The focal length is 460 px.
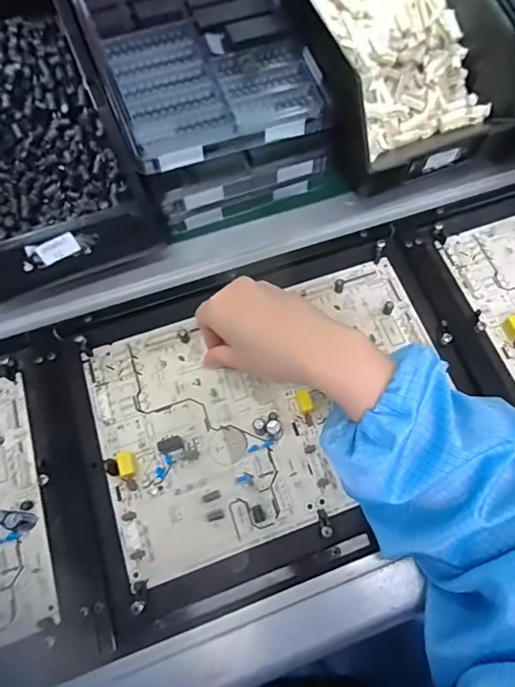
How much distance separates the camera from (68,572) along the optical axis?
1.118 ft

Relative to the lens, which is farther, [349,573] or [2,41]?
[2,41]

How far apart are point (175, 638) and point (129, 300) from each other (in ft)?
0.90

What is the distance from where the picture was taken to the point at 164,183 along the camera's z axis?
1.341ft

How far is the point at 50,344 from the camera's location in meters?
0.41

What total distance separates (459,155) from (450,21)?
125mm

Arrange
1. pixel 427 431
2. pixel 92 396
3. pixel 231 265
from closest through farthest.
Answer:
pixel 427 431
pixel 92 396
pixel 231 265

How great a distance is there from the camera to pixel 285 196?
0.46 metres

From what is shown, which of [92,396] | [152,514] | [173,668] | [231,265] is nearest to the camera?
[173,668]

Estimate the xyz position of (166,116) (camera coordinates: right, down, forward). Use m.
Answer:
(-0.073, -0.187, 0.404)

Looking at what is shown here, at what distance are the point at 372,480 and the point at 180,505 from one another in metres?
0.16

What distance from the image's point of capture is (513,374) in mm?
370

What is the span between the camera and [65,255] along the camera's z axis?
1.283 feet

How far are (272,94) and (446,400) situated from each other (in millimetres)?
302

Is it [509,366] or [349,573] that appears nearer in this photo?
[349,573]

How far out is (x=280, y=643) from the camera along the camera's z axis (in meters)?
0.30

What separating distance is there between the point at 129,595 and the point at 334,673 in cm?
25.9

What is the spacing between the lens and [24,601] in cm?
33.5

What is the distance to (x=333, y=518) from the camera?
33.5 cm

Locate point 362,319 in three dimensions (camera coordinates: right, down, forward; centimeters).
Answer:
(9.6, -2.1, 40.6)

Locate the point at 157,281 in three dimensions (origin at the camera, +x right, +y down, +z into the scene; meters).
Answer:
(-0.089, -0.054, 0.432)

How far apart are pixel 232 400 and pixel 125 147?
0.21 metres

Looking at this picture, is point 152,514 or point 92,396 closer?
point 152,514
